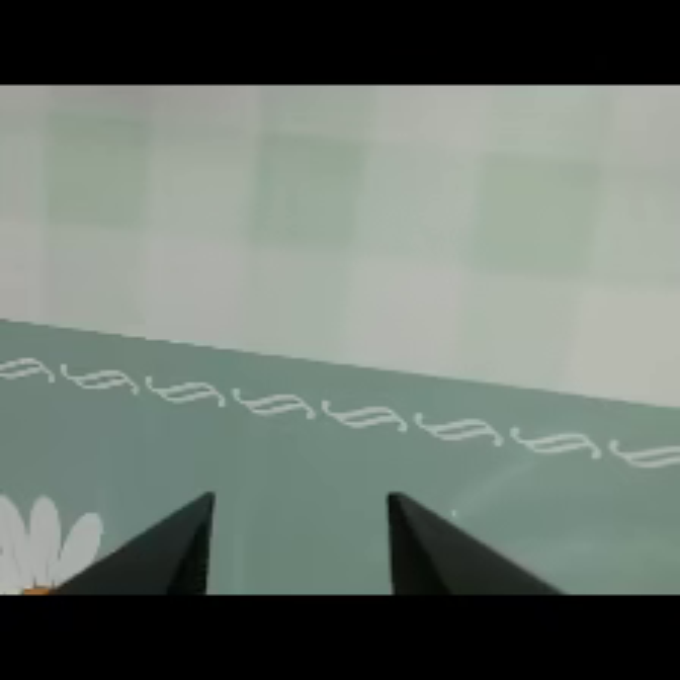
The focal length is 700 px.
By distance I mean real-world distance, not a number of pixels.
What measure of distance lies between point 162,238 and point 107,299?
0.033m

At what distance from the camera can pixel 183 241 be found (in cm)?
26.6

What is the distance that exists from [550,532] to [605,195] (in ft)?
0.418

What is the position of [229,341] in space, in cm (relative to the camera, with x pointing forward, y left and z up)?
(27.3, 2.6, 1.4)

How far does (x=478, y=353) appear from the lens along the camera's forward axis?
0.854 feet

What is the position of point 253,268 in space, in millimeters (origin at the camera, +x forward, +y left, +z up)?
(265, 16, 42)

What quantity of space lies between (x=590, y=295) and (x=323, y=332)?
3.83 inches

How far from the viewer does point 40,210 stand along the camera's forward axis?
271 millimetres

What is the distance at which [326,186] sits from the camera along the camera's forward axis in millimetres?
254

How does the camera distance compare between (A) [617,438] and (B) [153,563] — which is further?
(A) [617,438]

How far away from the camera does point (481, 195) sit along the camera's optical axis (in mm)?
248

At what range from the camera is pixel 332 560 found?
11.33 inches

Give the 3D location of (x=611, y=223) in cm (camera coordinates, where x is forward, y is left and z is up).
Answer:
(24.3, -11.0, 5.4)

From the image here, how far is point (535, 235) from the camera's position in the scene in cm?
24.8

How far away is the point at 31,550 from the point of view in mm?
305

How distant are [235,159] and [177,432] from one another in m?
0.110

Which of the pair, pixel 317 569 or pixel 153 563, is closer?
pixel 153 563

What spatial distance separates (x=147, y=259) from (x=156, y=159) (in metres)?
0.037

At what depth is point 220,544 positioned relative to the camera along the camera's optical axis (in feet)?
0.963

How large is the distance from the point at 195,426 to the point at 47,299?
3.08 inches

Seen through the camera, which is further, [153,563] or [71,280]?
[71,280]
